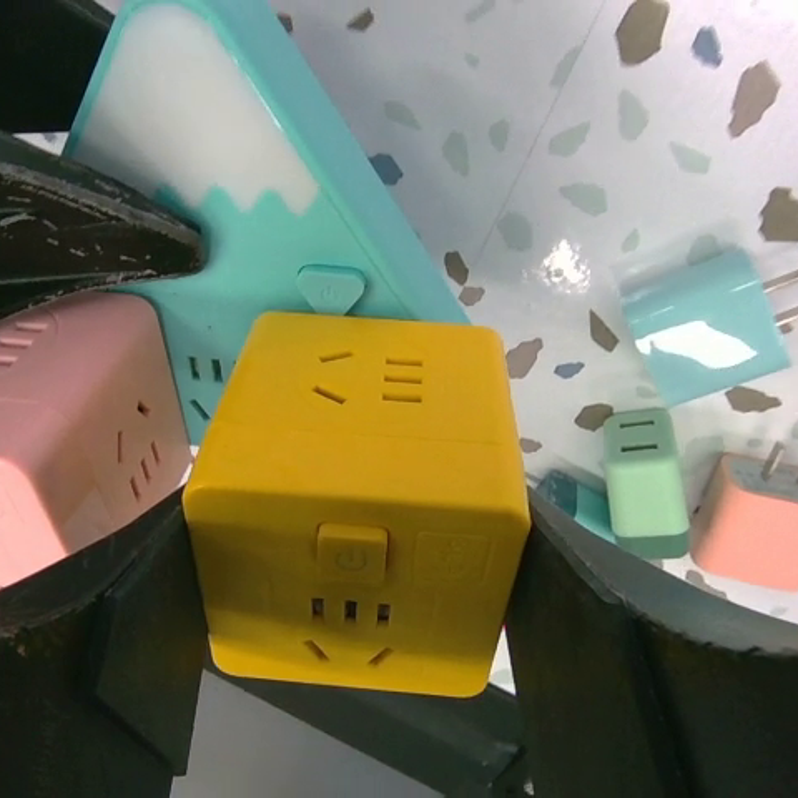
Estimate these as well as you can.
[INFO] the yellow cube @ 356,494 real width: 5.7 cm
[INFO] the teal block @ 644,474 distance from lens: 23.4 cm
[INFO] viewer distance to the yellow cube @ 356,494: 10.7 cm
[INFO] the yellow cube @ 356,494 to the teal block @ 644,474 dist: 16.3 cm
